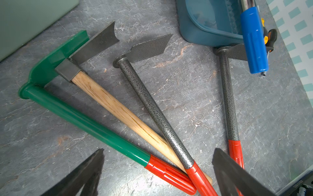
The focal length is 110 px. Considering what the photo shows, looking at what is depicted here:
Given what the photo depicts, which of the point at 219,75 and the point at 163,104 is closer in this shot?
the point at 163,104

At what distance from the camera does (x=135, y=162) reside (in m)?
0.214

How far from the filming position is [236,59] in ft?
1.158

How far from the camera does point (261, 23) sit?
0.193 meters

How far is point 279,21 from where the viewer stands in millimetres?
522

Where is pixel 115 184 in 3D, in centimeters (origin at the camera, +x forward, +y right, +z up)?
(19.7, -7.6, -15.1)

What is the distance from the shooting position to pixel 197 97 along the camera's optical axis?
0.942 feet

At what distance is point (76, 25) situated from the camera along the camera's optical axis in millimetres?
238

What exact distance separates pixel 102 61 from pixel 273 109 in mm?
534

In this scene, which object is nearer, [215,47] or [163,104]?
[163,104]

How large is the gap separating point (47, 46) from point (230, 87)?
0.423m

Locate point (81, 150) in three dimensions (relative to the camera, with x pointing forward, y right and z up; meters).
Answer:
(0.194, -0.135, -0.092)

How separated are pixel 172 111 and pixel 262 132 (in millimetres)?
291

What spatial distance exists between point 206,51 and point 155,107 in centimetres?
24.5

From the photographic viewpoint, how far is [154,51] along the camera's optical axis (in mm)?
255

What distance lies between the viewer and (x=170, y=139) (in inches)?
7.89
